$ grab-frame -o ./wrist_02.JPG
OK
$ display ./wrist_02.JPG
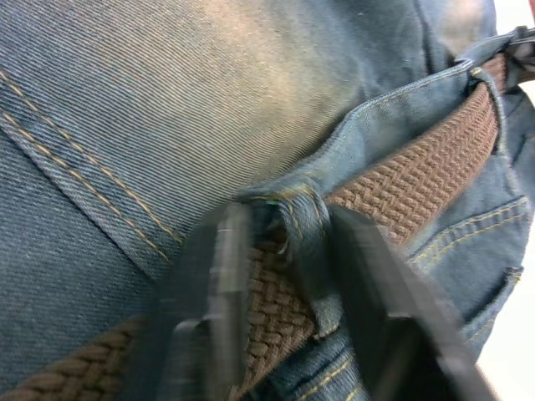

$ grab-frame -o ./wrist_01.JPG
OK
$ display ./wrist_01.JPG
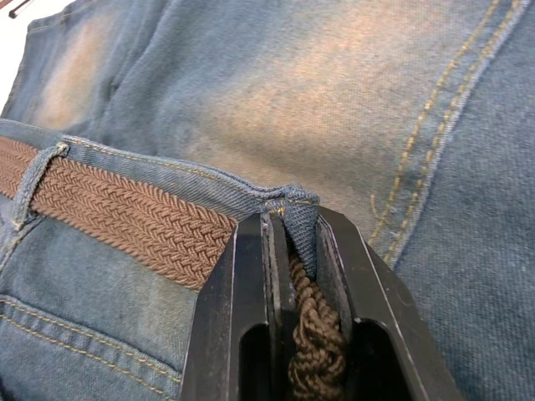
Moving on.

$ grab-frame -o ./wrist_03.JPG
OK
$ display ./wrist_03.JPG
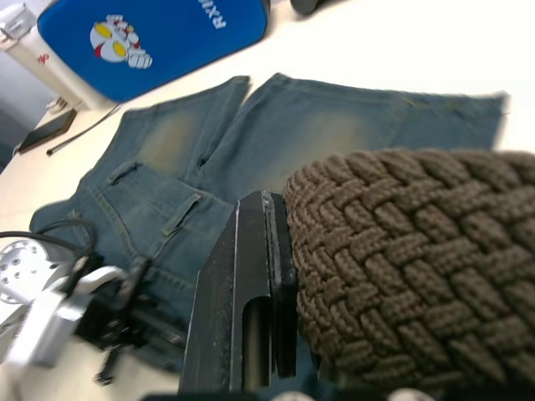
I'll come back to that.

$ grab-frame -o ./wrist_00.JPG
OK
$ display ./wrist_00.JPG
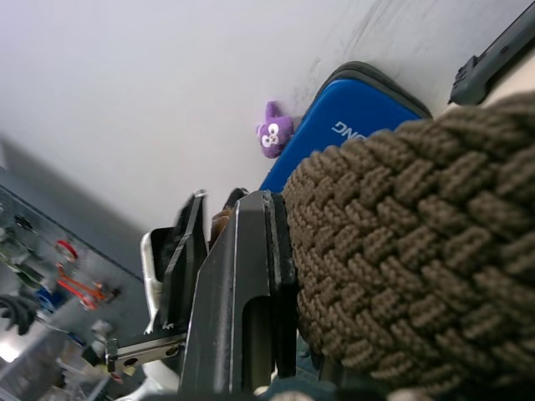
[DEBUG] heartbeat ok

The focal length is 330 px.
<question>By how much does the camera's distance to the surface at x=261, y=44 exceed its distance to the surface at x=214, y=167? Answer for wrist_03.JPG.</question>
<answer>16.4 cm</answer>
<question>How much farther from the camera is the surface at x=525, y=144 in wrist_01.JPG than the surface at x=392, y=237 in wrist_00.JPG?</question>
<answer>2.7 cm</answer>
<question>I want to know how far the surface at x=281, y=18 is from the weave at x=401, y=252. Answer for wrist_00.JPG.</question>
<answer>68.1 cm</answer>
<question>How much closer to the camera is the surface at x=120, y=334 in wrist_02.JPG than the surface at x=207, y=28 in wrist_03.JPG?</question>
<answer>48.9 cm</answer>
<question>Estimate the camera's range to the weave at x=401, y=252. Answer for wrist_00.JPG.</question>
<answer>5.9 cm</answer>
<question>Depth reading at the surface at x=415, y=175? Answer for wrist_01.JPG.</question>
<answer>9.7 cm</answer>
